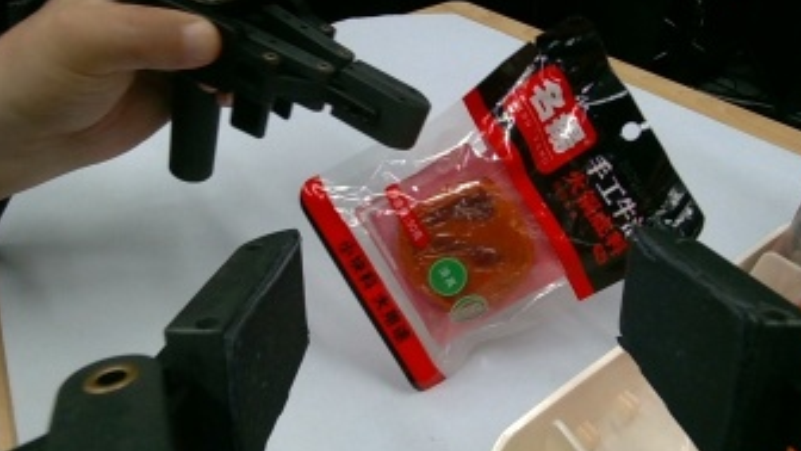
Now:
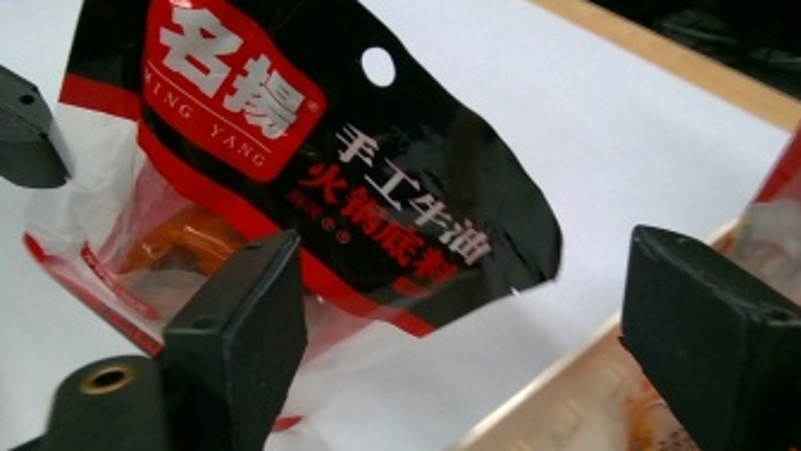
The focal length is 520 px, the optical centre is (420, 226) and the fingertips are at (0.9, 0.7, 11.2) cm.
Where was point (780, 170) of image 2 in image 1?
out of view
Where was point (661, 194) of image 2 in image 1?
[719, 217]
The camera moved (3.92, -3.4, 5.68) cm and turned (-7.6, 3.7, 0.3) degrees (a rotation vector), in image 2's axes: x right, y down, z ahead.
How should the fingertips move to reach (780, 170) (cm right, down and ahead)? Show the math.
Same point in image 1: out of view, so can't triangulate
Depth: about 16.9 cm
Right of the camera = (x - centre x) * depth / focal length = (780 - 420) * 16.9 / 520 = 11.7 cm
Down from the camera = (y - centre y) * depth / focal length = (170 - 226) * 16.9 / 520 = -1.8 cm
Offset = (right, down, depth) - fingertips = (11.7, -1.8, 16.9) - (0.9, 0.7, 11.2) = (10.8, -2.5, 5.7) cm
Is that point where the fingertips would close? no
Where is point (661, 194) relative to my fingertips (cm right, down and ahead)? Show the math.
Same point in image 1: (719, 217)
Lens distortion: small
Without the rotation = (719, 217) rotated by (7.6, -3.7, -0.3) degrees = (679, 147)
Parallax in y = 147 - 194 = -47 px
Pixels from centre = 147 - 226 = -79 px
Depth = (focal length * move down - pixels from centre * move ahead) / parallax = (520 * (-3.4) - (-79) * 5.68) / (-47) = (-1768 - (-448.72)) / (-47) = -1319.28 / (-47) = 28.1 cm
Right of the camera = (x - centre x) * depth / focal length = (661 - 420) * 28.1 / 520 = 13.0 cm
Down from the camera = (y - centre y) * depth / focal length = (194 - 226) * 28.1 / 520 = -1.7 cm
Offset = (right, down, depth) - fingertips = (13.0, -1.7, 28.1) - (0.9, 0.7, 11.2) = (12.1, -2.4, 16.9) cm
Is that point where the fingertips would close? no
